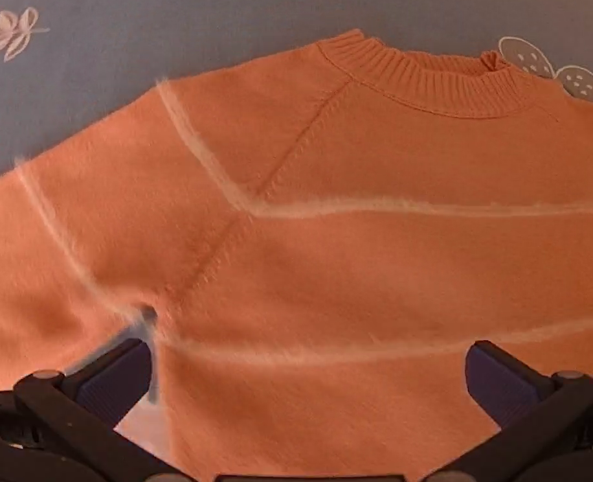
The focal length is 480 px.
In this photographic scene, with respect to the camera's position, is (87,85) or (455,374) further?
(87,85)

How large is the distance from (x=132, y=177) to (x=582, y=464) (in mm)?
266

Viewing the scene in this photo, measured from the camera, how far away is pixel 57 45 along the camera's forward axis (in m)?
0.336

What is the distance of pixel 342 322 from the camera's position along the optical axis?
259 mm

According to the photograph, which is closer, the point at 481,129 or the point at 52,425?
the point at 52,425

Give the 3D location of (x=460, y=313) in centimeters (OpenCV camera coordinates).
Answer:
(9.7, 4.3, 27.5)

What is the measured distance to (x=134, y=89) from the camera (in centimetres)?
32.4

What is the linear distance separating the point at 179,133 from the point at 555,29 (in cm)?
47.7

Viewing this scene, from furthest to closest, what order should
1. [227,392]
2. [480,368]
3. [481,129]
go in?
[481,129] > [227,392] > [480,368]

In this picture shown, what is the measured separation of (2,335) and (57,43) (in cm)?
24.2

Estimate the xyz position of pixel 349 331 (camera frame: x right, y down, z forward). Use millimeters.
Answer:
(28, 48, 257)

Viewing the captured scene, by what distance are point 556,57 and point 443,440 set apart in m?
0.433

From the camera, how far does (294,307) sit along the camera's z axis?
257 millimetres

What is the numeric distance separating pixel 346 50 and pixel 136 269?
23.3 centimetres

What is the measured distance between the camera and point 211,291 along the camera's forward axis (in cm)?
25.0

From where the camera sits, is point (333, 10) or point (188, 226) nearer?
point (188, 226)

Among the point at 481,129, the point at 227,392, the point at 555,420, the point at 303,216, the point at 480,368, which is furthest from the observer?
the point at 481,129

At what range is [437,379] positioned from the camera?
0.253m

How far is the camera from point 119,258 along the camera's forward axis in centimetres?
24.7

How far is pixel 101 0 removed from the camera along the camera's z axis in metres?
0.371

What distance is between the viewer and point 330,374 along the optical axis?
0.800ft

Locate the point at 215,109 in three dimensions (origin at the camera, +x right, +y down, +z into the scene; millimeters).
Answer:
(-53, -86, 309)

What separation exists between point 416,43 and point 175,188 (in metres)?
0.270
